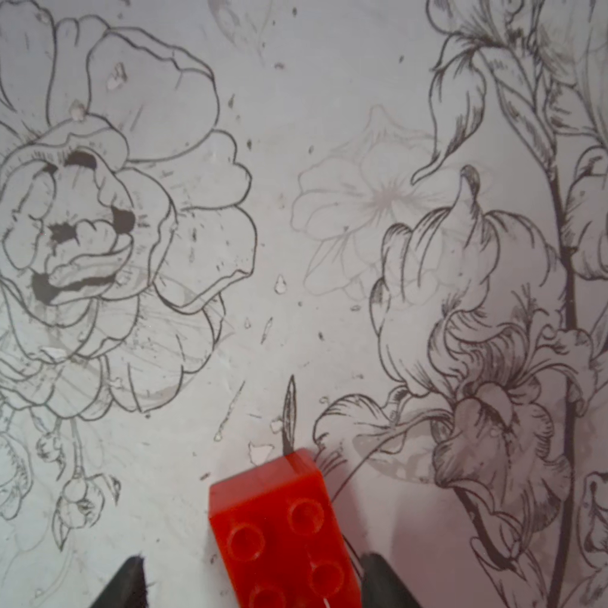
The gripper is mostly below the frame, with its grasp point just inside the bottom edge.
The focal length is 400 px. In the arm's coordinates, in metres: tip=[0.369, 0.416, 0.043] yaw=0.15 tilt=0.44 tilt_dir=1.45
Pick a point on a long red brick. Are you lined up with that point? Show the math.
Long red brick: pixel (287, 577)
Going straight down, the gripper lands at: (253, 561)
Error right in the image ≈ 0.009 m
Error up in the image ≈ -0.005 m
Image right, in the arm's axes = (cos(yaw), sin(yaw)) = (cos(0.15), sin(0.15)) = (0.989, 0.149)
Image up, in the arm's axes = (-sin(yaw), cos(yaw)) = (-0.149, 0.989)
Move = error right * image right + error up * image up = 0.009 * (0.989, 0.149) + (-0.005) * (-0.149, 0.989) = (0.010, -0.004) m
Goal = tip + move = (0.369, 0.416) + (0.010, -0.004) = (0.379, 0.412) m
Length of the move = sqrt(0.010^2 + (-0.004)^2) = 0.011 m
Lined up (within 0.02 m)? 0.011 < 0.02, so yes
